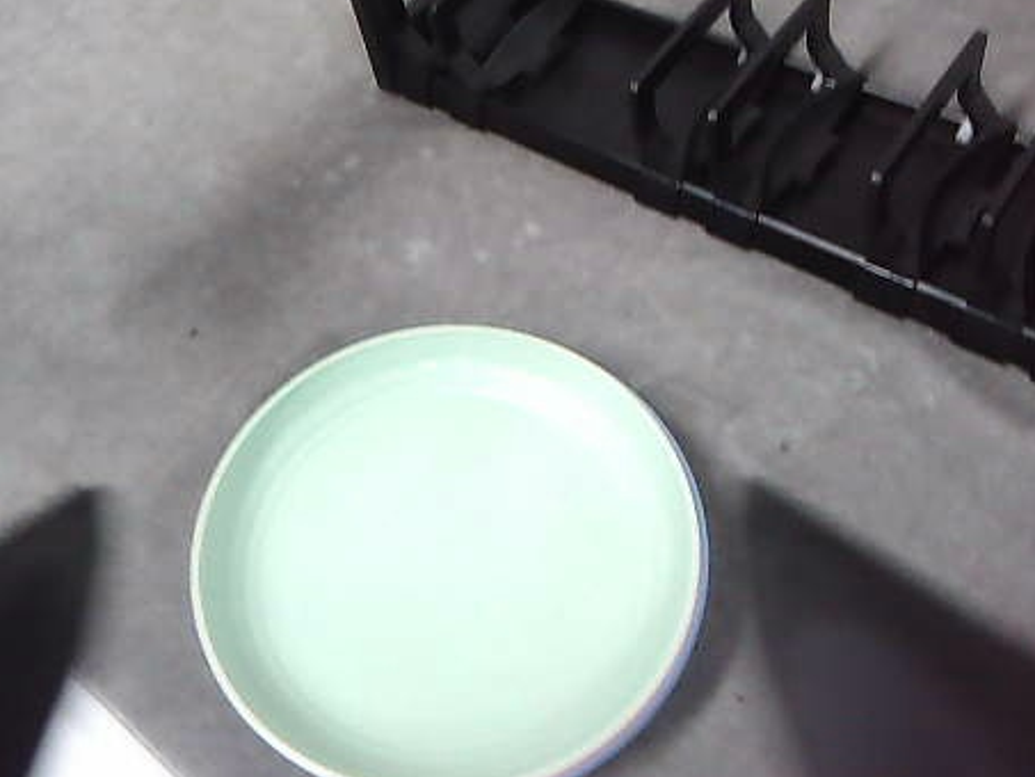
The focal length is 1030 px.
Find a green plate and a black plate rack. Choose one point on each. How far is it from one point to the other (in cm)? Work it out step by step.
Green plate: at (448, 545), depth ≈ 44.3 cm
Black plate rack: at (727, 122), depth ≈ 47.7 cm
Offset in the image plane ≈ 22.7 cm
Depth offset = 47.7 - 44.3 = 3.4 cm
Straight-line distance = √(offset in the image plane² + depth offset²) = √(22.7² + 3.4²) = 23.0 cm
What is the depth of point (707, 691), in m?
0.39
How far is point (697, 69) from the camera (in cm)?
55.9
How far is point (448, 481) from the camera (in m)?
0.46
